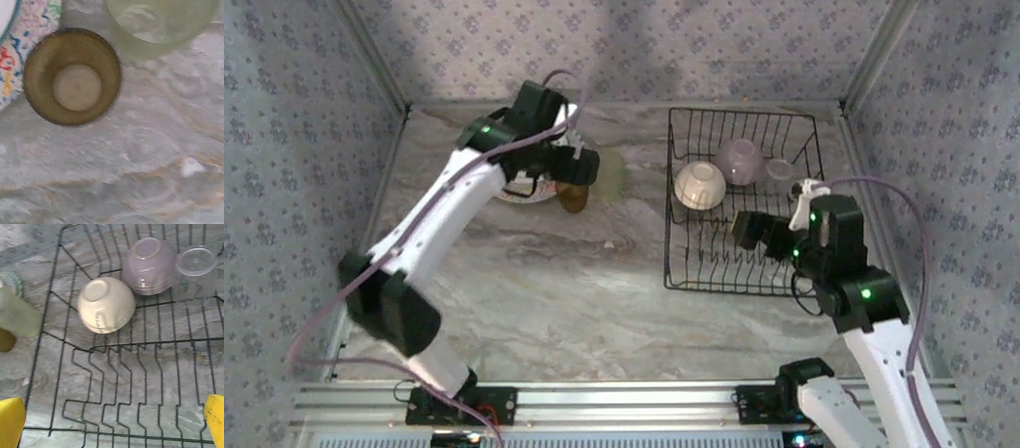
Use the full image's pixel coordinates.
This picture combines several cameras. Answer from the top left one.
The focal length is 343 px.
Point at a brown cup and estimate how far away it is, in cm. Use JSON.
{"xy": [72, 77], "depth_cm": 32.7}
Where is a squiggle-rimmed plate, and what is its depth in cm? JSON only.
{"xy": [27, 21], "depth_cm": 31.9}
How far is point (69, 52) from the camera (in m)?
0.297
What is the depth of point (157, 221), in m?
0.316
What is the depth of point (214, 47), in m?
0.343
